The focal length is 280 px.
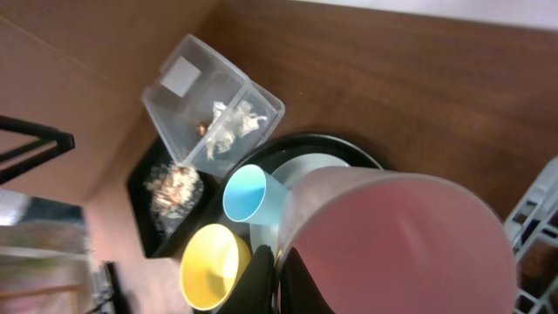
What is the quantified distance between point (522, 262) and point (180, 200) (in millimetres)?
541

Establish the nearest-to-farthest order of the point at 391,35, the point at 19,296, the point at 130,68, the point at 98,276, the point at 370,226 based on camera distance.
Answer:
1. the point at 370,226
2. the point at 391,35
3. the point at 98,276
4. the point at 130,68
5. the point at 19,296

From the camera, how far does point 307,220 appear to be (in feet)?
0.28

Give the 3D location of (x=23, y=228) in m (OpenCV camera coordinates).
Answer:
(-1.688, 0.480, 1.867)

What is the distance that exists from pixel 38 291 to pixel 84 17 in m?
1.95

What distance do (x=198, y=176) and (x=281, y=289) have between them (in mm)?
537

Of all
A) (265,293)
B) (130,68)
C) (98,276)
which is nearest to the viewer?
(265,293)

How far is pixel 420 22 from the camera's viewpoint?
0.42 meters

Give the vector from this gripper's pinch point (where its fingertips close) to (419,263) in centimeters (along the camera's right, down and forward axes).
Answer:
(5.9, 1.0, 2.1)

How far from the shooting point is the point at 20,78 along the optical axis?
0.67m

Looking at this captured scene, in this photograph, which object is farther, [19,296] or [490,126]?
[19,296]

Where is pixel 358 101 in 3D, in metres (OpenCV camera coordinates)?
(0.125, -0.083, 0.430)

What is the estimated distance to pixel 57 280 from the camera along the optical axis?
1.90m

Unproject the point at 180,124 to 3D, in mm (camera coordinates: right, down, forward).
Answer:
(-231, -76, 678)

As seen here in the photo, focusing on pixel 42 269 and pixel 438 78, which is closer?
pixel 438 78

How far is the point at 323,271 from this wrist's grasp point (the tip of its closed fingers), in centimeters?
4.0

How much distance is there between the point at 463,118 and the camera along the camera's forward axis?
13.12 inches

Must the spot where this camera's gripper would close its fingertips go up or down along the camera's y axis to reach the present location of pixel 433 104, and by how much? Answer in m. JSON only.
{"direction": "up", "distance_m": 0.101}

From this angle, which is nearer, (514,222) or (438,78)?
(514,222)

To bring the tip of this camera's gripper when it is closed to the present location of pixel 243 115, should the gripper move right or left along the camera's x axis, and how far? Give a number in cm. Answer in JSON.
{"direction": "left", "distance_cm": 5.8}

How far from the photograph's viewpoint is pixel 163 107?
695 mm

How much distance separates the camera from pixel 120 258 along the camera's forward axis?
652 mm

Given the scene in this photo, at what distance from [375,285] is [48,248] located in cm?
256.2

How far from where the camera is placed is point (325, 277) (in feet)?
0.41

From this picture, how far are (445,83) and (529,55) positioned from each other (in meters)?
0.08

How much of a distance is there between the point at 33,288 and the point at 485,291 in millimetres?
2491

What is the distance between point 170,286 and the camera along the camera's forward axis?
519 mm
